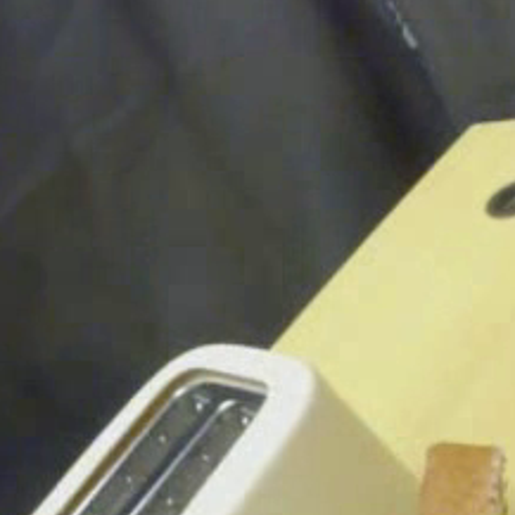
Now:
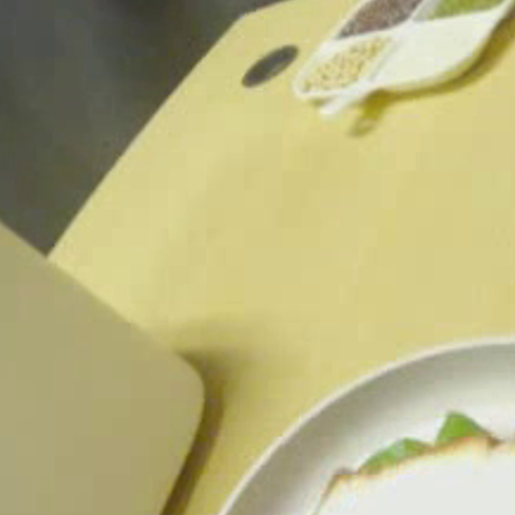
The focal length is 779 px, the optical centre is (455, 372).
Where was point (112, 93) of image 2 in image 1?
[337, 183]
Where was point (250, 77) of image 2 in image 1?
[495, 204]
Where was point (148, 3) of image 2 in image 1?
[377, 92]
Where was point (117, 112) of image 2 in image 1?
[335, 198]
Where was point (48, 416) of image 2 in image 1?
out of view
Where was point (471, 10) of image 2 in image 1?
out of view
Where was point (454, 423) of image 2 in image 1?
out of view
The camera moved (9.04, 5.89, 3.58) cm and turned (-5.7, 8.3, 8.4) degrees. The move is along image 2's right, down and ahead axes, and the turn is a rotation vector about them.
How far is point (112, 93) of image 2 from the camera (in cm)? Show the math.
In image 1: (337, 183)
Lens distortion: too large to triangulate
Depth: about 82.7 cm
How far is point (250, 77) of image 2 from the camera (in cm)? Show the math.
In image 1: (495, 204)
Lens distortion: too large to triangulate
Depth: about 61.0 cm
